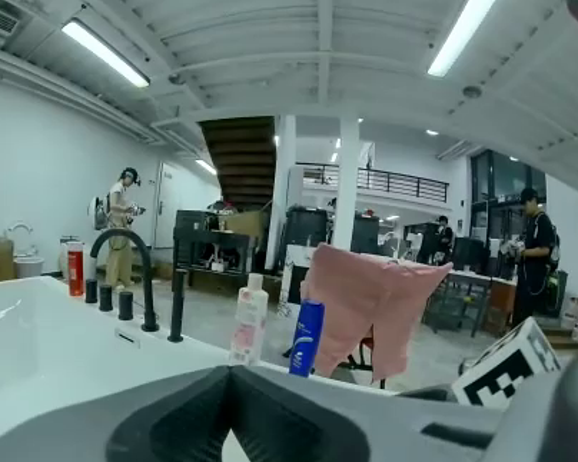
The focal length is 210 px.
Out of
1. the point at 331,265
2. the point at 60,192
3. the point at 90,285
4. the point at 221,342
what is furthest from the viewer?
the point at 60,192

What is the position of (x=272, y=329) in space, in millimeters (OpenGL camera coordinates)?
(-126, -949, -1960)

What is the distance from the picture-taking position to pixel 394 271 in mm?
823

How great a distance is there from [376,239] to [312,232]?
91.0 cm

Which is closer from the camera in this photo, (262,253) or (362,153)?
(262,253)

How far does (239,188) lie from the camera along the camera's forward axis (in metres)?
4.710

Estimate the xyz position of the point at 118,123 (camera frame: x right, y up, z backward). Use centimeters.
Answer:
(-272.7, 196.0, -274.9)

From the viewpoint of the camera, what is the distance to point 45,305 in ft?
1.607

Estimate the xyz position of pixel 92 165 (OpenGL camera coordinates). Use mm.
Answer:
(-3017, 1190, -2479)

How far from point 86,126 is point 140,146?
1314 millimetres

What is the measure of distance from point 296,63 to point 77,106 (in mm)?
3002

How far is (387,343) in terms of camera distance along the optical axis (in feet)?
3.005

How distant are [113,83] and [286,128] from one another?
2.700 metres

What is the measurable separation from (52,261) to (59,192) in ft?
3.363

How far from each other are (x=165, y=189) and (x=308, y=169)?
18.707 ft

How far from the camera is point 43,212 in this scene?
169.5 cm

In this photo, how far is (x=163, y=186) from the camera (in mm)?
4485

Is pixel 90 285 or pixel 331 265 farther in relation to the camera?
pixel 331 265

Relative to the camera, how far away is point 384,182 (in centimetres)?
833.3

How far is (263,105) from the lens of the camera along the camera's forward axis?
9.718ft

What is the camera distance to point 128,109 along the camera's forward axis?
2847mm

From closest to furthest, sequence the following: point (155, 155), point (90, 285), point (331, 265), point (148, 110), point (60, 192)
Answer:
1. point (90, 285)
2. point (331, 265)
3. point (60, 192)
4. point (148, 110)
5. point (155, 155)

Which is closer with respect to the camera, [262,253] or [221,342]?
[221,342]
